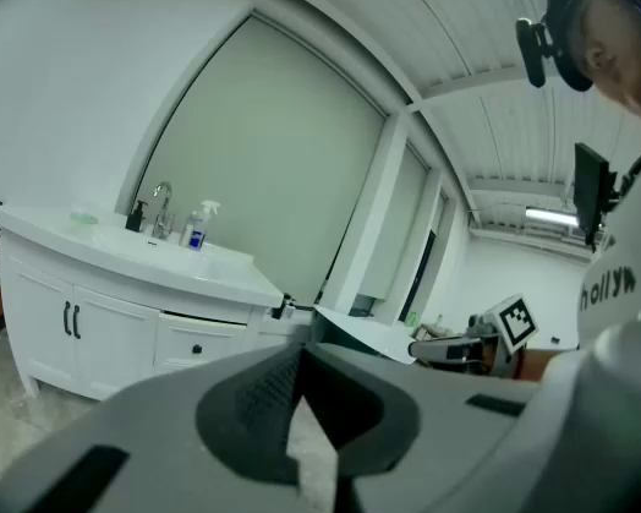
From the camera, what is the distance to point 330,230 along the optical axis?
1535mm

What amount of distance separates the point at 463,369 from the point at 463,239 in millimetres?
3834

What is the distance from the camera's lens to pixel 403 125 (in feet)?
5.163

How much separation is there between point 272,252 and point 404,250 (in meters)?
1.653

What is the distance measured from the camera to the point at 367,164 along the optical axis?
63.64 inches

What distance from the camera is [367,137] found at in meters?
1.555

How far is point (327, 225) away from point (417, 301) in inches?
81.00

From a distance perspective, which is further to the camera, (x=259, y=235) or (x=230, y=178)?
(x=259, y=235)

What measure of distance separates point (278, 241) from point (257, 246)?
0.155 metres

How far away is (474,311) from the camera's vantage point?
2.943 meters

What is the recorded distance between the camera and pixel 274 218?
122.8 centimetres

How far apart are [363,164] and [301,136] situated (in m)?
0.671

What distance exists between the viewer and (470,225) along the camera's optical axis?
321.0cm

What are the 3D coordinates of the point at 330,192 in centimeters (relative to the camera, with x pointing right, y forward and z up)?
(8.8, 144.6, 51.4)

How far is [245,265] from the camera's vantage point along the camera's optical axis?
91.8cm

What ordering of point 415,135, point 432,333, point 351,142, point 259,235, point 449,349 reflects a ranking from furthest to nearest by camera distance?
point 432,333 → point 415,135 → point 351,142 → point 259,235 → point 449,349

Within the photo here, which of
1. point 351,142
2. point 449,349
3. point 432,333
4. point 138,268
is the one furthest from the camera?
point 432,333

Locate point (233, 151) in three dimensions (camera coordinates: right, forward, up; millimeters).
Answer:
(-521, 955, 643)

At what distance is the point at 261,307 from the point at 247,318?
2.36 inches

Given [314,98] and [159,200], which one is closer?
[159,200]

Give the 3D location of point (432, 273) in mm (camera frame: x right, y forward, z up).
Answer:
(1707, 2613, -261)

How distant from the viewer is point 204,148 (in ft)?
2.814

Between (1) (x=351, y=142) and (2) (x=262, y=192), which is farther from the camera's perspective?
(1) (x=351, y=142)
